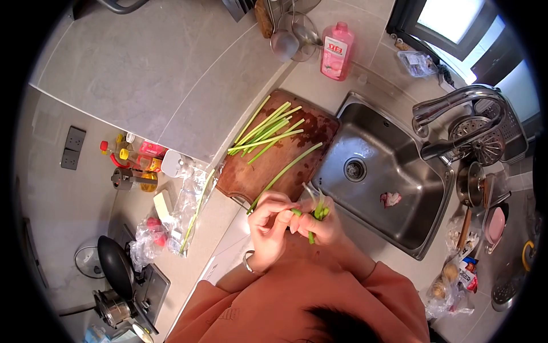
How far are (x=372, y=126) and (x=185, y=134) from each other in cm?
68.7

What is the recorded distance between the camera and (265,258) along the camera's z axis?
24.5cm

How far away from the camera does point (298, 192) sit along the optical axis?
51.7 cm

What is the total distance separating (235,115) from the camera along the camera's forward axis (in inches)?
20.08

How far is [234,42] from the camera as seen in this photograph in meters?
0.308

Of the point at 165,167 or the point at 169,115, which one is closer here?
the point at 169,115

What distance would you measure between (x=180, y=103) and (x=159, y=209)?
1.474 feet

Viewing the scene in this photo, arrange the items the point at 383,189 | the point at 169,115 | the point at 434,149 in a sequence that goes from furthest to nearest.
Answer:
the point at 383,189 > the point at 434,149 > the point at 169,115

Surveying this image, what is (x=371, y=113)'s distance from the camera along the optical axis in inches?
23.75

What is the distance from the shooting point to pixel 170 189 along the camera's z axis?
1.955 ft

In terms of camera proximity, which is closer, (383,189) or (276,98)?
(276,98)

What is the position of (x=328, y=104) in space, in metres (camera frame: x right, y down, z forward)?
(0.163, -0.236, 0.559)

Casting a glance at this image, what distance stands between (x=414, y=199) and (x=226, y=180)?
837 mm

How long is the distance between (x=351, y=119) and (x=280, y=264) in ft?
2.110

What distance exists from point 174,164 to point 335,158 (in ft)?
2.100

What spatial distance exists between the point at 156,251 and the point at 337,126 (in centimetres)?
75.2

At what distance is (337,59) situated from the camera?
458 millimetres

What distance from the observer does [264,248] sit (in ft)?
0.779

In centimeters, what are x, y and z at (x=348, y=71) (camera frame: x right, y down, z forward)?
(25.5, -38.7, 55.0)

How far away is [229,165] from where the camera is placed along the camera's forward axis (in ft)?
1.794

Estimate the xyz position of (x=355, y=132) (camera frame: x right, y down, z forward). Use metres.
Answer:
(0.334, -0.183, 0.727)

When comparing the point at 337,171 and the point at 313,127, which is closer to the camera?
the point at 313,127

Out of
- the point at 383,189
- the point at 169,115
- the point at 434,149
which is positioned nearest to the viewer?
the point at 169,115
